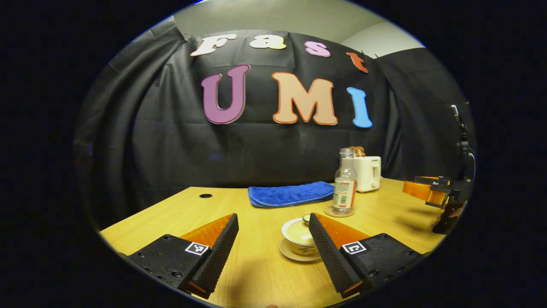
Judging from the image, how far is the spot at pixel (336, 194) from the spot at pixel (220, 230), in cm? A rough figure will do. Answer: Approx. 30 cm.
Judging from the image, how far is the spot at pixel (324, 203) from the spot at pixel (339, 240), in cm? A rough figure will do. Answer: Approx. 35 cm.
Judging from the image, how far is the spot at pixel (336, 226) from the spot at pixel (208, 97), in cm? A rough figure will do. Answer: Approx. 71 cm.
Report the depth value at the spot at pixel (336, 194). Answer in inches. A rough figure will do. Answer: Approx. 12 in.
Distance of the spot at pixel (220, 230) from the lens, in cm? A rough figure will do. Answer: Approx. 10 cm.
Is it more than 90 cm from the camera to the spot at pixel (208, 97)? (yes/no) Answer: No.
